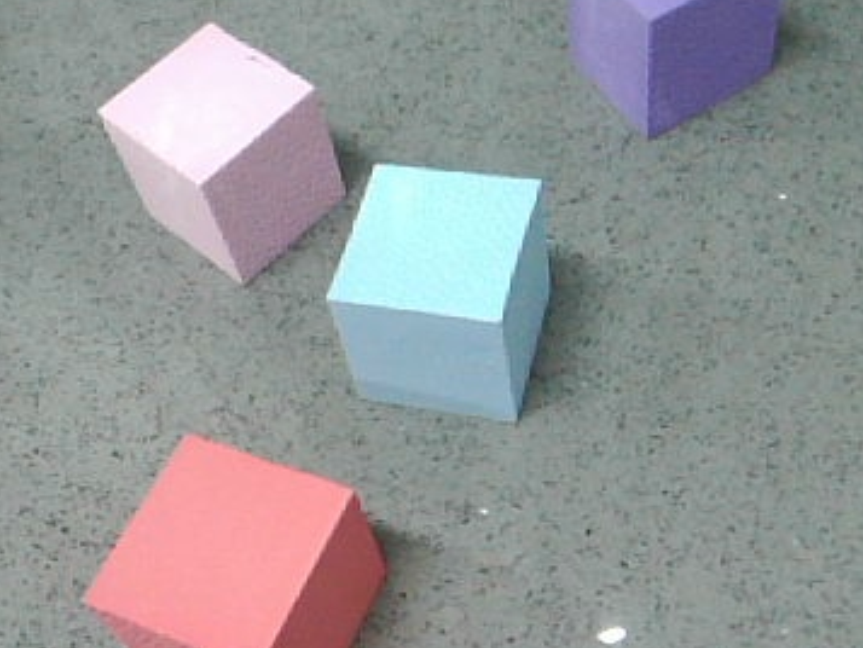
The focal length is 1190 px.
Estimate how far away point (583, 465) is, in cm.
41.4
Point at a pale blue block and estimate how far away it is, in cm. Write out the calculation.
Location: (443, 286)
Edges: (421, 406), (457, 172)
Size in the image = sqrt((457 - 421)^2 + (406 - 172)^2) = 237 px
Actual size: about 8.3 cm
Distance from the camera = focal length * actual size / size in the image = 1190 * 8.3 / 237 = 41.7 cm
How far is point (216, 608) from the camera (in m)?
0.34
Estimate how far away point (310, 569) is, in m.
0.34
